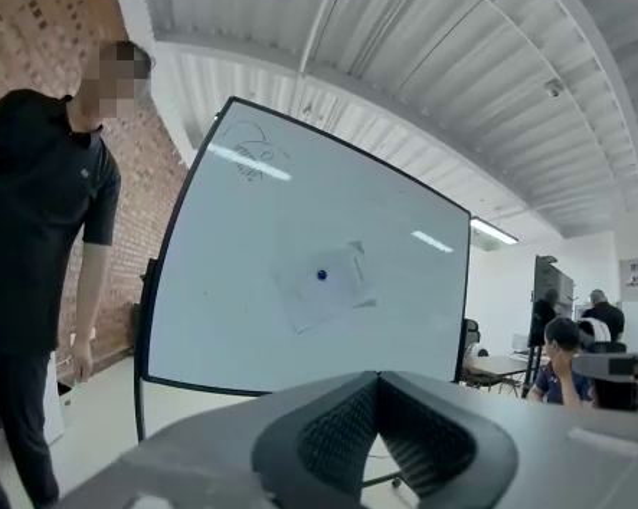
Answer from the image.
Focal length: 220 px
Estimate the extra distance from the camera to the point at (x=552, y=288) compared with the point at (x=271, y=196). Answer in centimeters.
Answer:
roughly 53.3 cm
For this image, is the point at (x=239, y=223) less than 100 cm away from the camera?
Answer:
yes
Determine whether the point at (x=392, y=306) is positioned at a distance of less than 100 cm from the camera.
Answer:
yes
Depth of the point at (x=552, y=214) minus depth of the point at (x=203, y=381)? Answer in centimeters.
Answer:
roughly 144.3 cm
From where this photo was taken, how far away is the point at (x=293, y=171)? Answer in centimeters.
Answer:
roughly 69.0 cm
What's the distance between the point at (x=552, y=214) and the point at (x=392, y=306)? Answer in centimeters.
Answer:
roughly 333.9 cm
